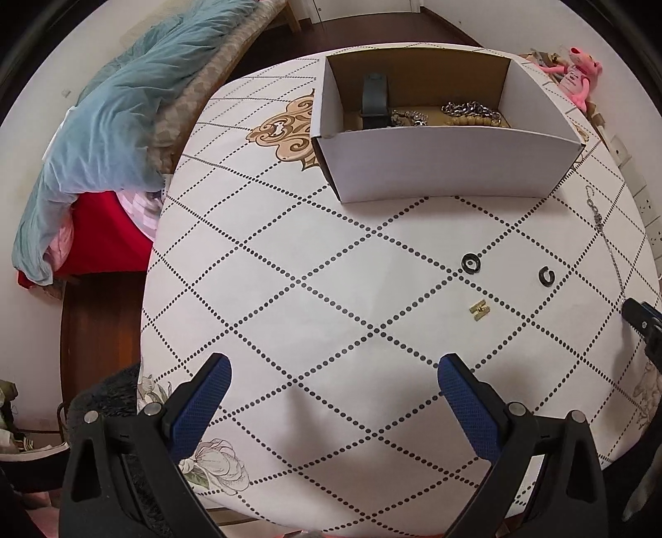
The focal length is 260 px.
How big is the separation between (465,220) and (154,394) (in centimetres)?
30.6

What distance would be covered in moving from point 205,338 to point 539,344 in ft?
0.814

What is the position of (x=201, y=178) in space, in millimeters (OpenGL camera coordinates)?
(-146, 114, -239)

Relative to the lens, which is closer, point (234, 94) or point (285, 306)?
point (285, 306)

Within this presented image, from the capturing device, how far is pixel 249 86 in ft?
0.935

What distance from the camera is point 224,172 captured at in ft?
0.757

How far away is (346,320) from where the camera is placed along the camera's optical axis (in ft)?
0.532

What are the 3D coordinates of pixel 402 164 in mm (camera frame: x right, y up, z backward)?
(43, 71, -139)

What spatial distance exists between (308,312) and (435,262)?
3.61 inches

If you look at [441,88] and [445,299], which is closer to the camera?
[445,299]

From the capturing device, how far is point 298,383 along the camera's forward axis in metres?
0.158

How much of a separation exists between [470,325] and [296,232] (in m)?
0.139

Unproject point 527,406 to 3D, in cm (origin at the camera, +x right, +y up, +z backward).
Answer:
(13.0, -8.3, -11.6)

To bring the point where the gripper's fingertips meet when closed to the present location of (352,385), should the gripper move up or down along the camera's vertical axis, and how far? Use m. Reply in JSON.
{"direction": "down", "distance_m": 0.030}

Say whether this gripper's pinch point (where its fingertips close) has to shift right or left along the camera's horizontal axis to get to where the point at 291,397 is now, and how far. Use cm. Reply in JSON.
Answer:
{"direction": "left", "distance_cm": 2.7}

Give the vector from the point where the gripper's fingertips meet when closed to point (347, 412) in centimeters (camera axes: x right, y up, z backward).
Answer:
(1.0, -4.8, -1.5)

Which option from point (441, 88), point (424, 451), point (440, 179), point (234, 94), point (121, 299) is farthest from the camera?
point (121, 299)

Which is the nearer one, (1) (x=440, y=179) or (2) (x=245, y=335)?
(1) (x=440, y=179)

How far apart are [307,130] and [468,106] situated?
0.538 ft

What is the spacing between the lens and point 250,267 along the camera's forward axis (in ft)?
0.622

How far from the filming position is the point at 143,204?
332 mm

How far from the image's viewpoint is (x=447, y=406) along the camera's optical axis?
0.434 ft

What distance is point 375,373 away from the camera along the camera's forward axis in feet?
0.489

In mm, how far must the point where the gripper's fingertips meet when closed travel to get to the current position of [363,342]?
32

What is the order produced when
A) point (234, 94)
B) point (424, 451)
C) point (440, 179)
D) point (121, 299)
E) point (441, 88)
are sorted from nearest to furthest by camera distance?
1. point (424, 451)
2. point (440, 179)
3. point (441, 88)
4. point (234, 94)
5. point (121, 299)

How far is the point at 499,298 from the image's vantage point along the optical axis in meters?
0.142

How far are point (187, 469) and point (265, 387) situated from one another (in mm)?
124
